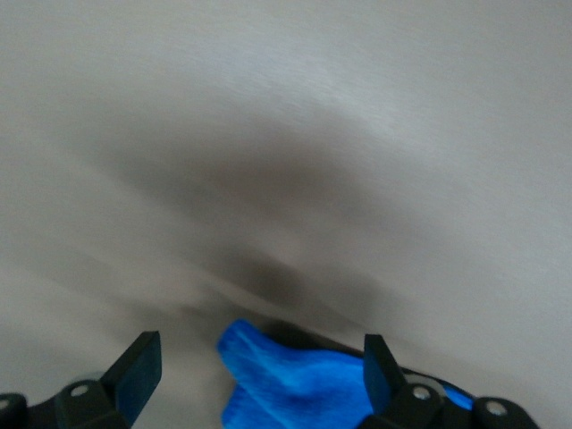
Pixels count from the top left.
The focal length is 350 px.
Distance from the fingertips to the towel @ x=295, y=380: 2.7 cm.
